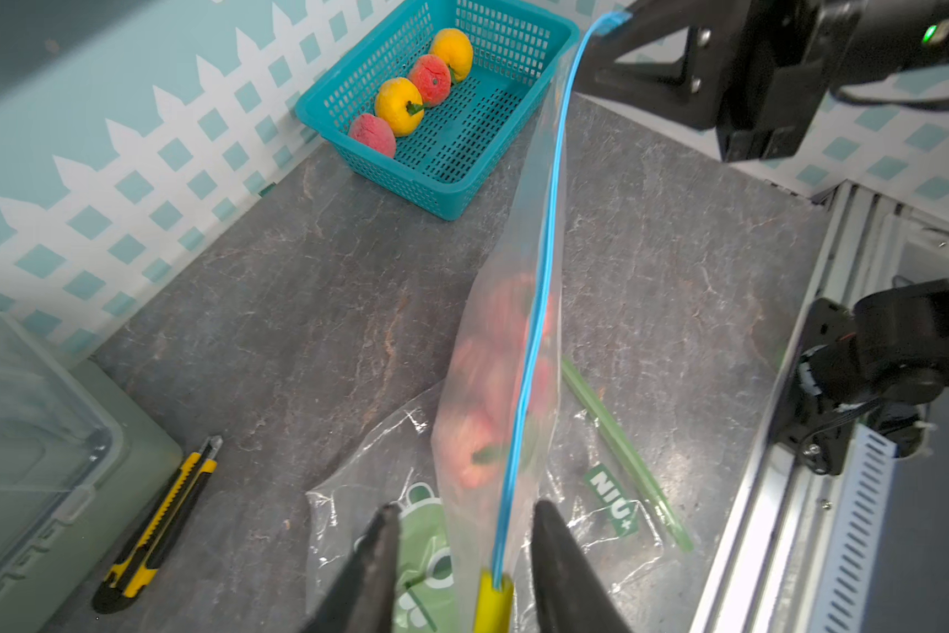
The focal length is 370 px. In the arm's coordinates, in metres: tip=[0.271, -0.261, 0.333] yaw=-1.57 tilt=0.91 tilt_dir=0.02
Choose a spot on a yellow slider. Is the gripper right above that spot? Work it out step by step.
Yellow slider: pixel (493, 607)
Going straight down, the gripper lands at: (475, 510)
Error right in the image: about 0.007 m
Error up in the image: about -0.016 m
Image right, in the arm's axes = (cos(yaw), sin(yaw)) = (cos(-1.57), sin(-1.57)) = (0.001, -1.000)
Image up, in the arm's axes = (-sin(yaw), cos(yaw)) = (1.000, 0.001)
Move = error right * image right + error up * image up = 0.007 * (0.001, -1.000) + (-0.016) * (1.000, 0.001) = (-0.016, -0.007) m
Goal = tip + move = (0.271, -0.261) + (-0.016, -0.007) = (0.255, -0.268) m
Distance to move = sqrt((-0.016)^2 + (-0.007)^2) = 0.017 m
Lined up (within 0.02 m)? 0.017 < 0.02, so yes
